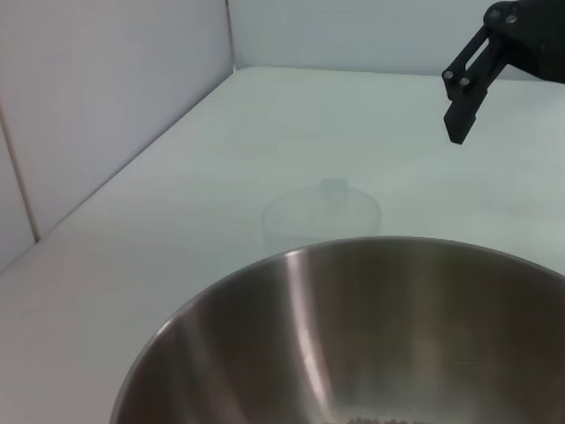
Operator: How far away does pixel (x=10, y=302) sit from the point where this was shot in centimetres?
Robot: 51.0cm
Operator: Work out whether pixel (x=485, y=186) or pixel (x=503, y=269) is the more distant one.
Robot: pixel (x=485, y=186)
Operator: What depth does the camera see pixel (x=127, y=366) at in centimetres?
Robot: 44.6cm
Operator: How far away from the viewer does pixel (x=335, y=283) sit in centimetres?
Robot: 38.0cm
